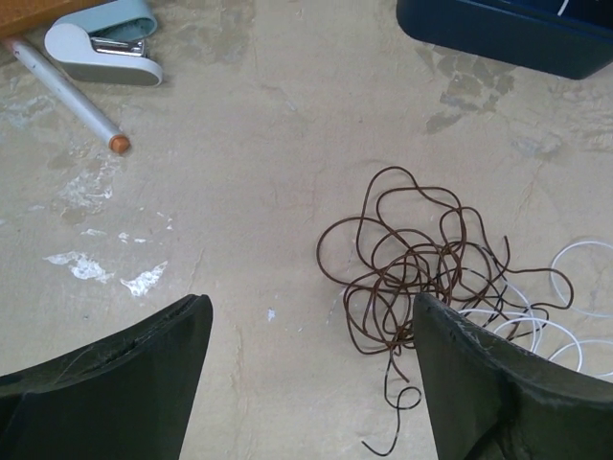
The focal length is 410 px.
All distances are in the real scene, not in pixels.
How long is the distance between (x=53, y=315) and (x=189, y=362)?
192 mm

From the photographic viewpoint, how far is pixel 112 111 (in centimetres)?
28.9

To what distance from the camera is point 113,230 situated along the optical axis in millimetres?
280

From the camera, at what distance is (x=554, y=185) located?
1.065 ft

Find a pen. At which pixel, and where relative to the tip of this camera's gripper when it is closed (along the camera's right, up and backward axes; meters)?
(63, 91), offset (-0.159, 0.116, -0.128)

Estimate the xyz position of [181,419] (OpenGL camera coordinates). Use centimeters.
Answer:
(-3.6, -5.5, -12.1)

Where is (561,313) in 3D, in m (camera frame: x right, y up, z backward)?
(0.203, -0.067, -0.313)

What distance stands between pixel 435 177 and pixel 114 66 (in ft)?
0.768

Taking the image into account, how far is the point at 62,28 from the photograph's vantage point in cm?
26.4

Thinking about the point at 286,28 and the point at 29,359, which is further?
the point at 286,28

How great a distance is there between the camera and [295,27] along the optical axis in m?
0.313

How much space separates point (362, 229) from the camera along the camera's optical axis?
0.988 feet

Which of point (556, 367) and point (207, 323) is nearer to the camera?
point (556, 367)

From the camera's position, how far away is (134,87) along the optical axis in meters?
0.293

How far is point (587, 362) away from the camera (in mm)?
311

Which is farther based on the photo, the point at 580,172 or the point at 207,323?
the point at 580,172

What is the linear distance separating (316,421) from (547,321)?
0.194m

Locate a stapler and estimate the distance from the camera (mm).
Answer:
(106, 43), 272 mm

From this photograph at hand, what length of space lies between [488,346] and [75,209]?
0.272m
